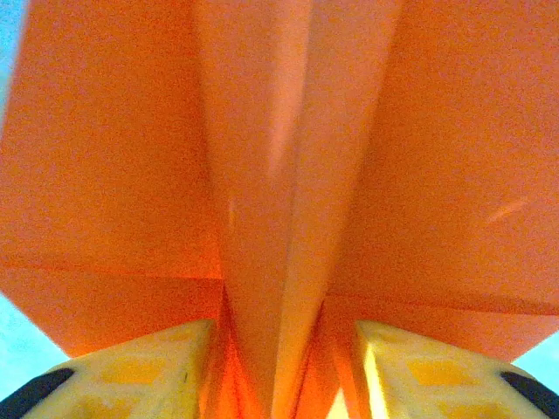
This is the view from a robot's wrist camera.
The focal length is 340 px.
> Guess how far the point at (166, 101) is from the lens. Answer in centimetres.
7.3 cm
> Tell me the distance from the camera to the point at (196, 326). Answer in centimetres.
8.3 cm
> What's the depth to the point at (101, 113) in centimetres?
7.2 cm
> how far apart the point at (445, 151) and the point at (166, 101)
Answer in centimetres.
6.3 cm
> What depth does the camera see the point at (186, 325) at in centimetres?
8.4 cm
